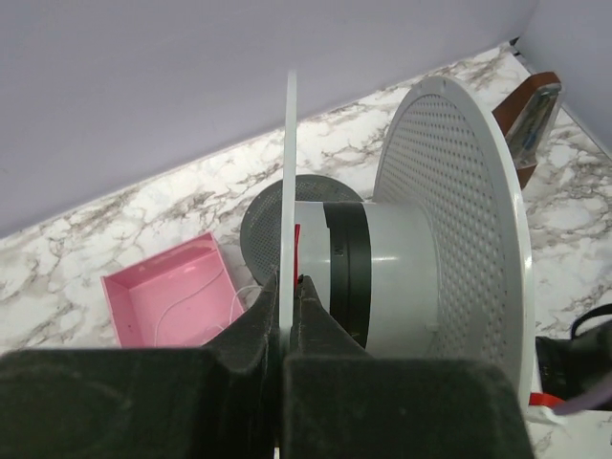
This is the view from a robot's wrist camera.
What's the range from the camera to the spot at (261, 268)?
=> 535 millimetres
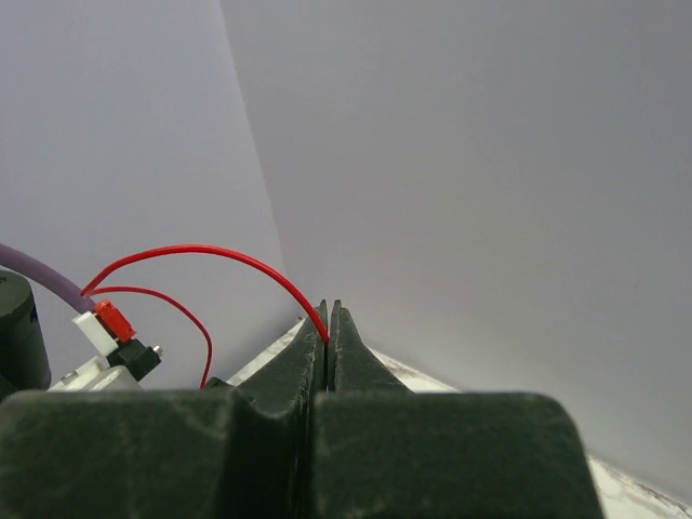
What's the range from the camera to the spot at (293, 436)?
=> 49 millimetres
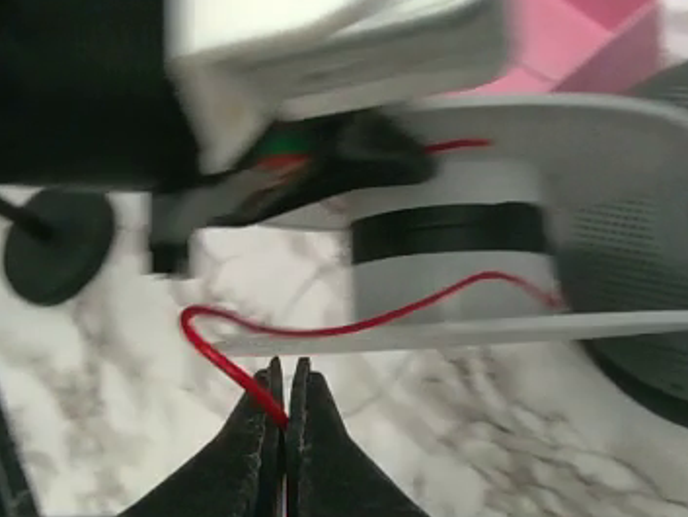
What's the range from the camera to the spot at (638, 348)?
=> 374 millimetres
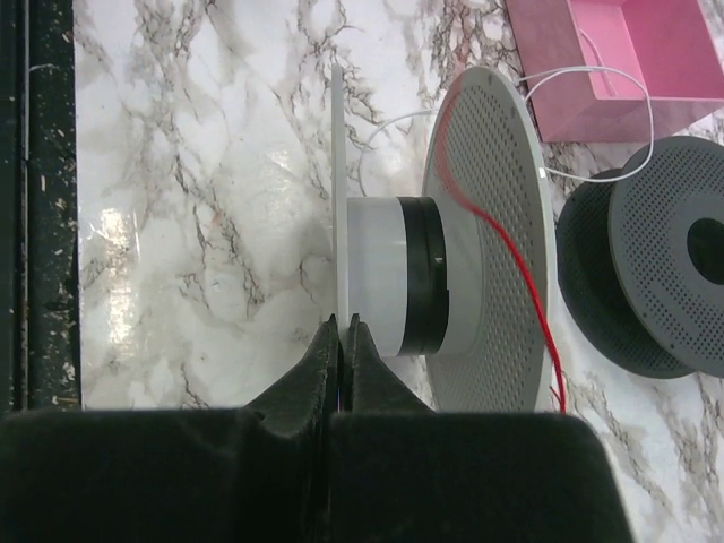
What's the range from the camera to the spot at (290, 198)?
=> 340 millimetres
